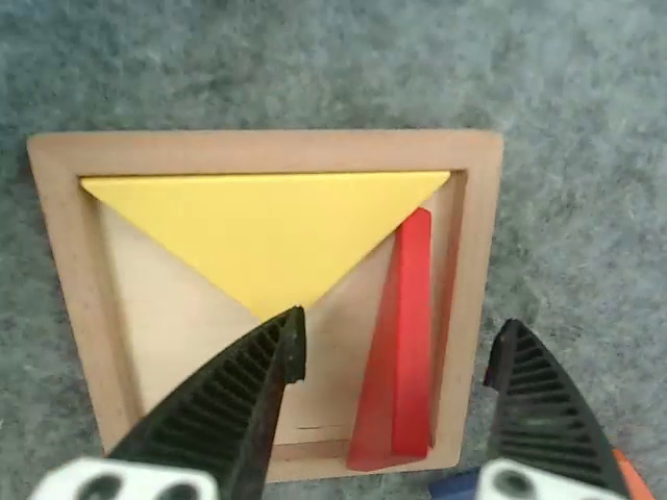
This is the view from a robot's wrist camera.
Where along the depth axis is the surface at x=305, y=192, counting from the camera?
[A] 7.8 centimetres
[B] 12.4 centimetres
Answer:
B
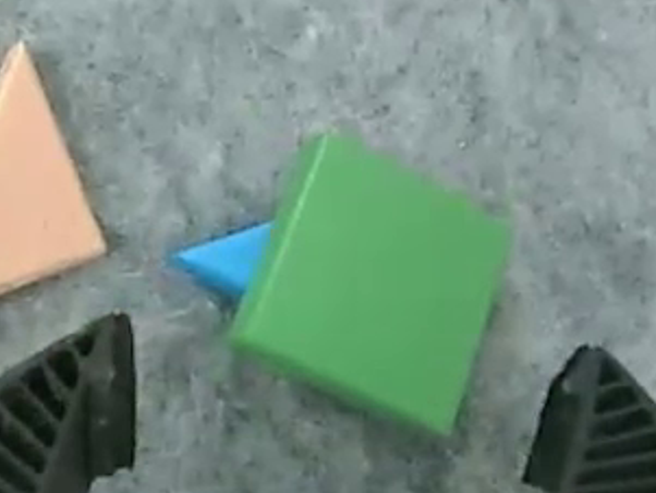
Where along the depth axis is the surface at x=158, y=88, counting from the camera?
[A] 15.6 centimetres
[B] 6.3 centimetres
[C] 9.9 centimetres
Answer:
A
